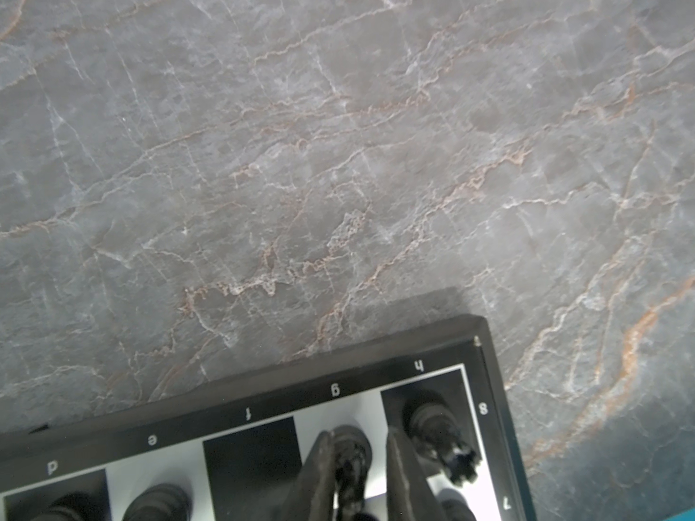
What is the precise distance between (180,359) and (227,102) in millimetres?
104

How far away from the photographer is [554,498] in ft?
0.42

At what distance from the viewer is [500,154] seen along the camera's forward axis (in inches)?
5.76

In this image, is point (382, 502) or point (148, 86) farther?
point (148, 86)

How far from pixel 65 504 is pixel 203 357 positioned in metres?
0.06

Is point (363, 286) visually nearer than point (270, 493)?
No

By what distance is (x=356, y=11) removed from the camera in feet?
0.50

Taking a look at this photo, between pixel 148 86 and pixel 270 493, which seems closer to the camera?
pixel 270 493

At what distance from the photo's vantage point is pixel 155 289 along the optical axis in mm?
134

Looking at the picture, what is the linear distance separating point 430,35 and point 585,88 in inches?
3.13

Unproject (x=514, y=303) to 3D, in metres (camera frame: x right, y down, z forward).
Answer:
(0.074, 0.018, 0.138)

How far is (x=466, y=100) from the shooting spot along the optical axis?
0.489ft

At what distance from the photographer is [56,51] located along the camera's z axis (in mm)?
146

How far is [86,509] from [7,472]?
0.091ft

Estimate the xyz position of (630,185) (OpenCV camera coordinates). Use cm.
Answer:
(13.5, -3.3, 14.6)

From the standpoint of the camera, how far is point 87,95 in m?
0.14

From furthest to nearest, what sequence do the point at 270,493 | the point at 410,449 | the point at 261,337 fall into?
the point at 261,337 → the point at 270,493 → the point at 410,449

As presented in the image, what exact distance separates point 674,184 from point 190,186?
22.4 centimetres

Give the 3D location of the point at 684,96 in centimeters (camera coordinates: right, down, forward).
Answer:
(16.9, -7.7, 15.3)

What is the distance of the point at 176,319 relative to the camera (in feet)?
0.44

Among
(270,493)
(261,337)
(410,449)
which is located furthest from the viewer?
(261,337)

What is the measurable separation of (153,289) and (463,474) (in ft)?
0.42

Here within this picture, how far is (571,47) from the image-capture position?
154 millimetres
